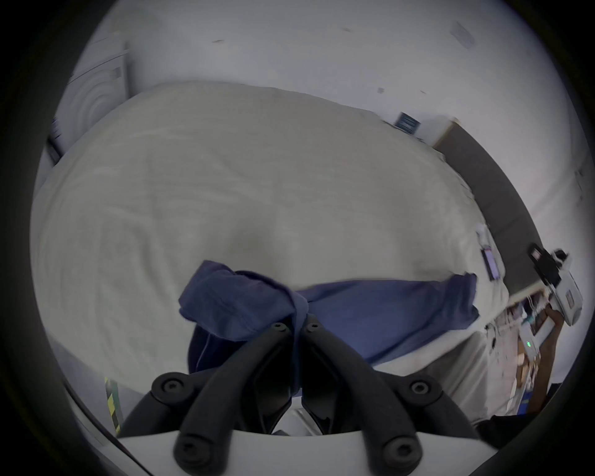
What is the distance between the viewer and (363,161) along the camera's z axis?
46.7 cm

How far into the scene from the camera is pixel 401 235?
0.365 metres

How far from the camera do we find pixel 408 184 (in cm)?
48.7

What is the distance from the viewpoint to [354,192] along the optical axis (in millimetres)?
383

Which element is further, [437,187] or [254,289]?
[437,187]

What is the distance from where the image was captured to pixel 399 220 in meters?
0.387

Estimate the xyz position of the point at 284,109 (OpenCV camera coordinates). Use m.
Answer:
(-0.052, -0.476, 0.536)

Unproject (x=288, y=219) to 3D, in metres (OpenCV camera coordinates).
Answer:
(-0.017, -0.033, 0.301)

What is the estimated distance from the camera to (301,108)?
0.583 meters

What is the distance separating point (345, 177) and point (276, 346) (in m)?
0.402

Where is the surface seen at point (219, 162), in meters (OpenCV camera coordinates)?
(-0.165, -0.159, 0.324)

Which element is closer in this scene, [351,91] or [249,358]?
[249,358]

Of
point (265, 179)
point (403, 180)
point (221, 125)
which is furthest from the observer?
point (403, 180)

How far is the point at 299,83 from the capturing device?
2.463 ft

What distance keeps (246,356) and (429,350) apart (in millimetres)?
405

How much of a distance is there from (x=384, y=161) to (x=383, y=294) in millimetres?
456

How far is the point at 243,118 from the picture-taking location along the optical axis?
43.4 centimetres

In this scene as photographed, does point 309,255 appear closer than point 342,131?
Yes

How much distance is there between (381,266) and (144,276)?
401 millimetres

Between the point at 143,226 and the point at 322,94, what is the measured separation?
3.594 ft

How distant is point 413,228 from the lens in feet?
1.282

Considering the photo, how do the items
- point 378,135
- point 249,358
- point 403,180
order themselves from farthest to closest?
point 378,135
point 403,180
point 249,358

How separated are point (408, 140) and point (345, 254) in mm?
962
